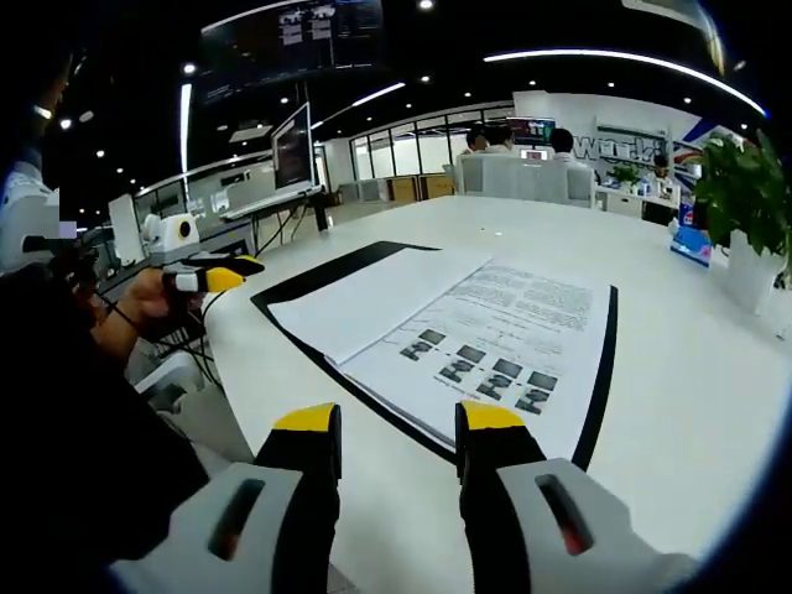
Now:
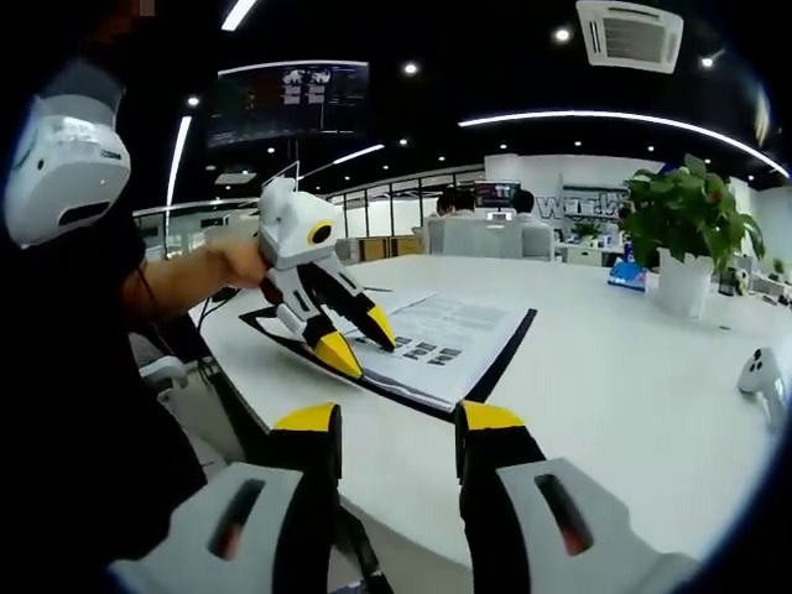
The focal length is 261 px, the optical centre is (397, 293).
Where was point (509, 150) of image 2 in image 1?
[538, 87]
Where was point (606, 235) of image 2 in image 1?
[645, 183]
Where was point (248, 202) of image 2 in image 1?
[267, 154]
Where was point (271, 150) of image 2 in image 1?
[284, 100]
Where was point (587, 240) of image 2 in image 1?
[626, 186]
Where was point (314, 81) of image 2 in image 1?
[317, 16]
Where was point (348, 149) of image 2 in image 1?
[366, 90]
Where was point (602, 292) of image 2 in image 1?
[665, 261]
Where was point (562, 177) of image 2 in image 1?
[596, 118]
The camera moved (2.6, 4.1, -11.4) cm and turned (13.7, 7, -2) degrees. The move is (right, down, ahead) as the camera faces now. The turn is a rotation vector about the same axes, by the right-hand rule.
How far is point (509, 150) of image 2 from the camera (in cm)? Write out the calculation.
Match in image 1: (538, 87)
Lens distortion: too large to triangulate
Estimated depth: about 447.6 cm
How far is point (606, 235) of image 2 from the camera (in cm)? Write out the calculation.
Match in image 1: (645, 183)
Lens distortion: too large to triangulate
Estimated depth: about 232.0 cm
